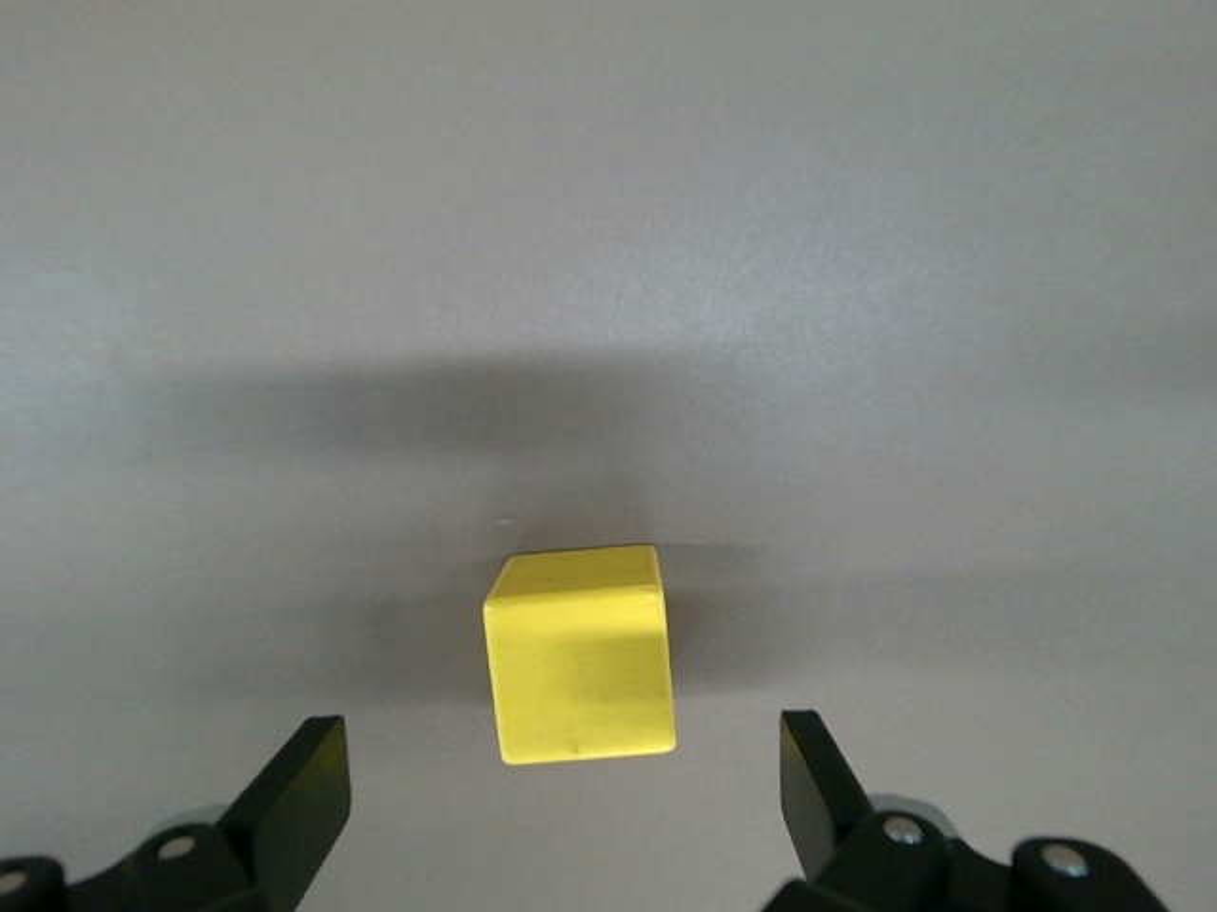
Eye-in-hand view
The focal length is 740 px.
Input: Before I pick it up, is the yellow block at (577, 618) wider than 10 cm? Write 1 for yes and 0 for no.
Output: 0
Input: Work out how far the yellow block at (577, 618) is from the camera's viewpoint.
Output: About 20.6 cm
